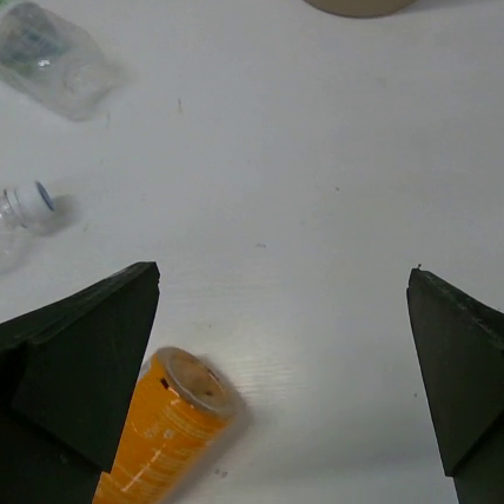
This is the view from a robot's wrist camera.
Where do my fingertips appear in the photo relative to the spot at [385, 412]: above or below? above
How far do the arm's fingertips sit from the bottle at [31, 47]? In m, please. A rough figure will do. 0.36
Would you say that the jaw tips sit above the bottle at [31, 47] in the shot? no
